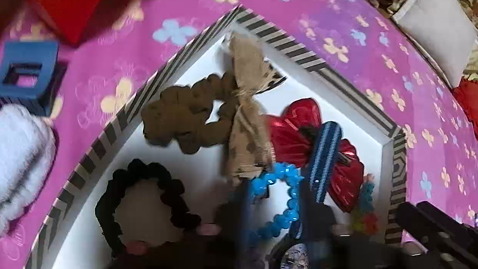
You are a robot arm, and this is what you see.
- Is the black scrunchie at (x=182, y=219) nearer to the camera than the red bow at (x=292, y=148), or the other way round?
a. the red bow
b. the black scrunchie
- b.
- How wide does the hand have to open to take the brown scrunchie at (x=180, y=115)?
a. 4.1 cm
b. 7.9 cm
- a.
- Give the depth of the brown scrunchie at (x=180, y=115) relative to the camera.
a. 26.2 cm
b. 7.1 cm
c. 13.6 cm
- c.
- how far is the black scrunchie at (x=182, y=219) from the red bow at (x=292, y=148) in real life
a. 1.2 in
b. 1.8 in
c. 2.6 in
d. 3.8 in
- d.
